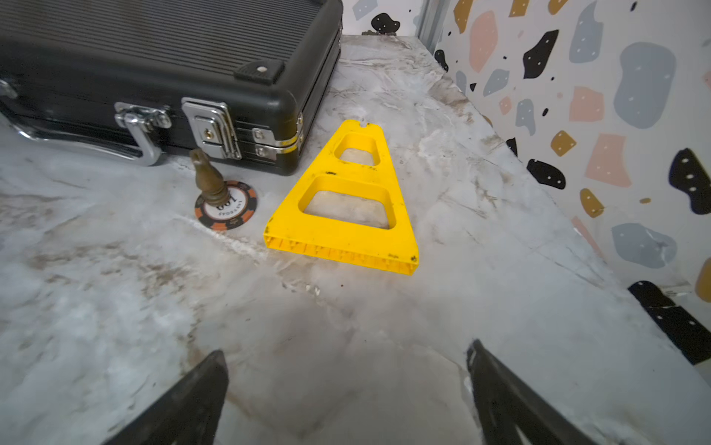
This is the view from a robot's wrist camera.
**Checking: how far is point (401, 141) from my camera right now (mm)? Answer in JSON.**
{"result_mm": 238}

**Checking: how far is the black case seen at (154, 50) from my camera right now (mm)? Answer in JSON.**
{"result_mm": 162}

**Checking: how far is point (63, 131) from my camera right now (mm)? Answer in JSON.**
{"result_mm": 186}

